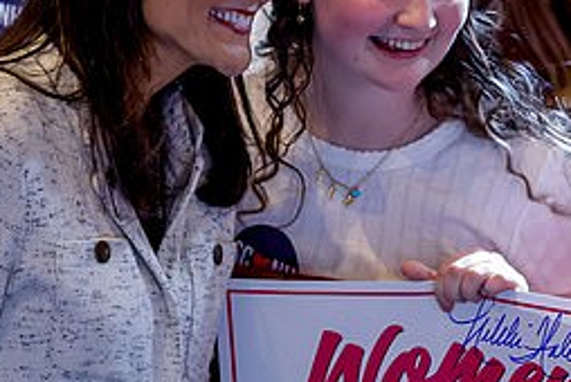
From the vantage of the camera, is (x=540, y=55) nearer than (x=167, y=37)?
No

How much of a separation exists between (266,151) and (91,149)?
1.58 feet

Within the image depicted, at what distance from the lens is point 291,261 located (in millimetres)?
2755

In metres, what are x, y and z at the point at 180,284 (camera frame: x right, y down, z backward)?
(-0.13, 0.12, -2.43)

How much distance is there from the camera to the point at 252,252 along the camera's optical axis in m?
2.74

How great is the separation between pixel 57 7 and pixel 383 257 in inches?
26.8

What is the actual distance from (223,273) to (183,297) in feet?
0.42

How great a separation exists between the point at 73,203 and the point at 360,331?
49 centimetres

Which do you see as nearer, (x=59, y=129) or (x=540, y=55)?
(x=59, y=129)

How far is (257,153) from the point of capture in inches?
108

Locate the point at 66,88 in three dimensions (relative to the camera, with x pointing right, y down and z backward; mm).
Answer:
(-266, -125, -2303)

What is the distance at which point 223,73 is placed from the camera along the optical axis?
239 centimetres

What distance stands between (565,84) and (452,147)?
452 mm

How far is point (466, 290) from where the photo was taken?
8.10 feet

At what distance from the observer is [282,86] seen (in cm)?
285

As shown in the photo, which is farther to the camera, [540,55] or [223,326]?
[540,55]

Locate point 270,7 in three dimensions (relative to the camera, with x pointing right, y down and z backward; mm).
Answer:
(-22, -280, -2860)

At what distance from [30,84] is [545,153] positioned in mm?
845

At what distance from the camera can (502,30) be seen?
3.19 meters

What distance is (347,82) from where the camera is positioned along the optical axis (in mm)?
2795

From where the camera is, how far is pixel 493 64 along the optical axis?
2.85m
